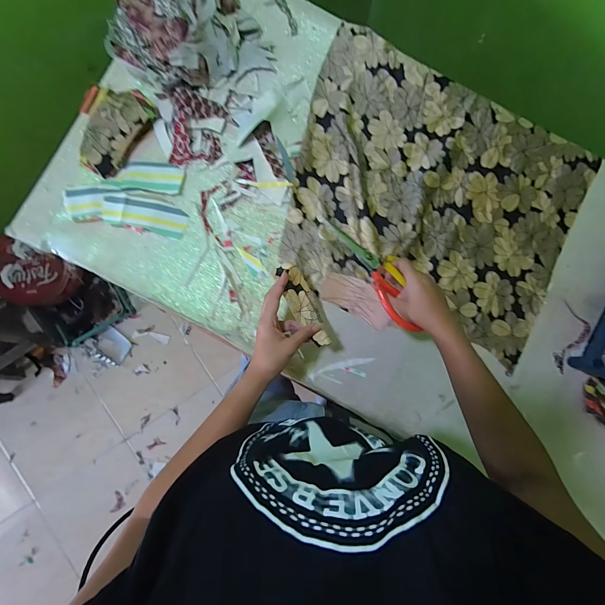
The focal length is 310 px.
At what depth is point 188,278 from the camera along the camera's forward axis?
52.3 cm

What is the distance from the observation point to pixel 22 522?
3.806ft

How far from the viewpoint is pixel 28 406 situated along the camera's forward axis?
120.8cm

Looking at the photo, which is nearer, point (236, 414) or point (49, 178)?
point (236, 414)

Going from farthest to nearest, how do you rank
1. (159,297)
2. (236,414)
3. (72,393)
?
(72,393), (159,297), (236,414)

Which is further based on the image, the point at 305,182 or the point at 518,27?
the point at 518,27

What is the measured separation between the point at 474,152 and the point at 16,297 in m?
1.407

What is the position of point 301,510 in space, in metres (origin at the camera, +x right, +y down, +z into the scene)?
(-0.001, 0.132, 0.196)

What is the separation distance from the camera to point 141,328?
4.076ft

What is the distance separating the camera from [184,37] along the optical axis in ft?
1.541

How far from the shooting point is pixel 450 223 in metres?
0.533

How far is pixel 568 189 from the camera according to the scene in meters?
0.538

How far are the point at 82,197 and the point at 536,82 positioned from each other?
115.5cm

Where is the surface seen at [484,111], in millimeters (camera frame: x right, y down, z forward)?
(319, -336, 543)

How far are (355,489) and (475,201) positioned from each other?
517mm

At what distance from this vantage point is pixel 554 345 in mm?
525

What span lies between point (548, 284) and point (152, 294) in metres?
0.665

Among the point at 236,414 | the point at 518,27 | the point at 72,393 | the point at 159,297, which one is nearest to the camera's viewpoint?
the point at 236,414

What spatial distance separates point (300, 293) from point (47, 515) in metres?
1.463

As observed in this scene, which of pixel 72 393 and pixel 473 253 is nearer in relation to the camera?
pixel 473 253

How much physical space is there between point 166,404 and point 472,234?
120.2 centimetres

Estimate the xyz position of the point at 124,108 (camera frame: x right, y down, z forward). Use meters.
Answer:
(-0.287, -0.312, 0.498)

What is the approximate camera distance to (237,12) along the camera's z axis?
0.526m
